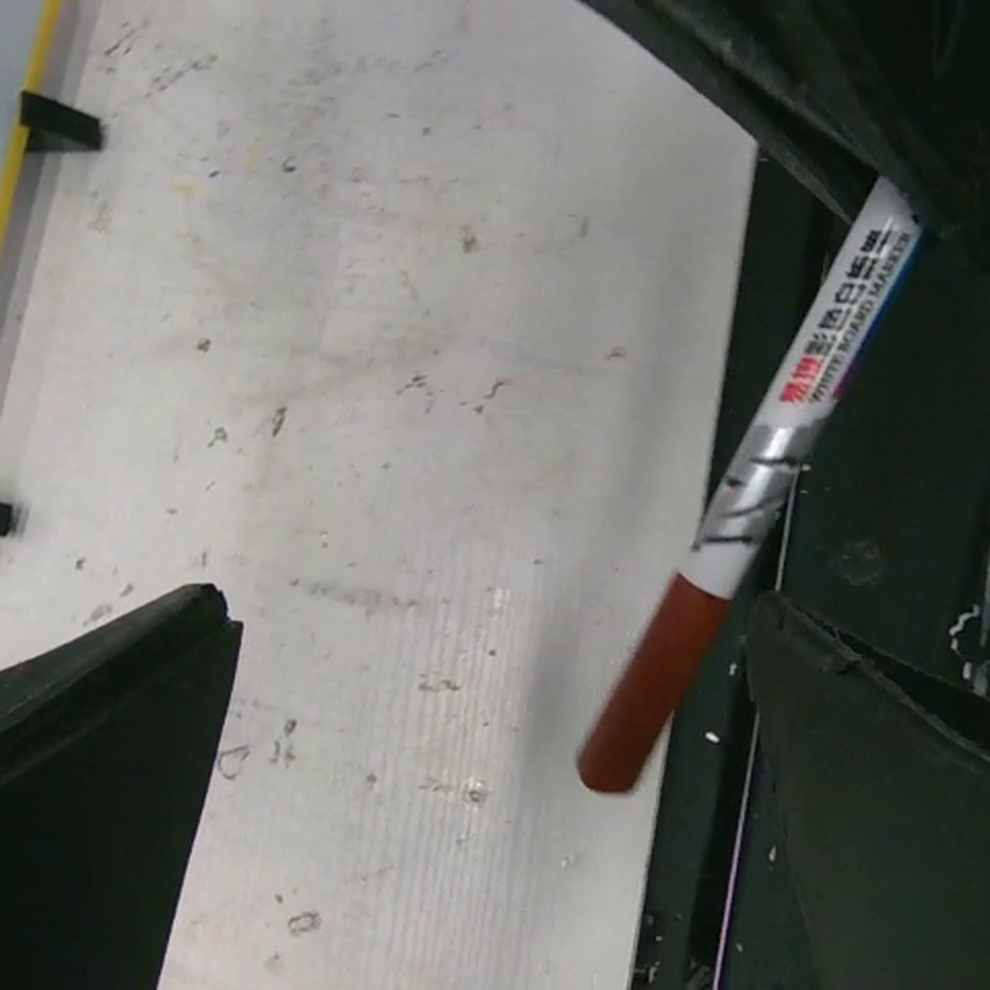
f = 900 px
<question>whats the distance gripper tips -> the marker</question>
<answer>4.7 cm</answer>
